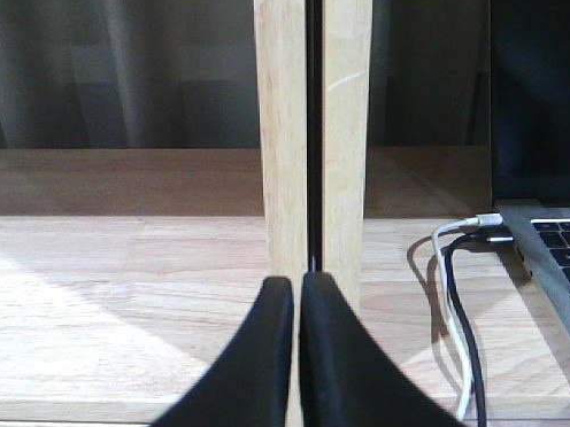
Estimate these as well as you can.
The distance from the camera to the surface at 248,211 is 45.6cm.
The z-distance from the camera to the surface at 98,328 is 34.8cm.
The depth gap between the surface at 360,355 and the farther surface at 451,400 is 21.6cm.
